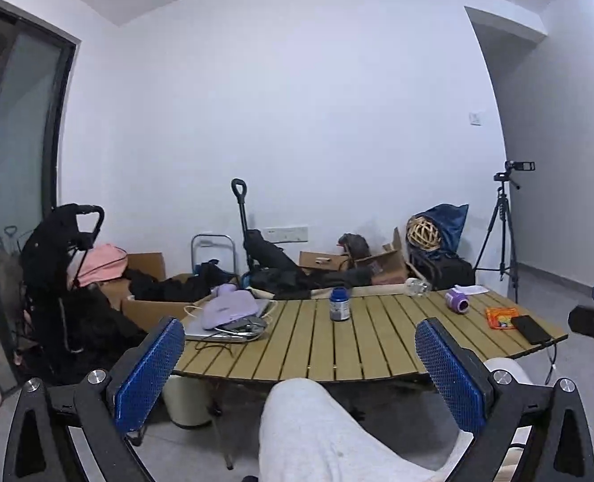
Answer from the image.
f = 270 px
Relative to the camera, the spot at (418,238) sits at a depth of 135 cm.
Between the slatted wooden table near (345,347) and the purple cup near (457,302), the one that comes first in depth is the slatted wooden table.
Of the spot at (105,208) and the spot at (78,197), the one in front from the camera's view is the spot at (78,197).
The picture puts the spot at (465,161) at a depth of 141 cm.
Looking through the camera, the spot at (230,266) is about 159 cm away.
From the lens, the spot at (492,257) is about 139 cm away.
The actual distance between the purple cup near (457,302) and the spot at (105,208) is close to 216 cm.
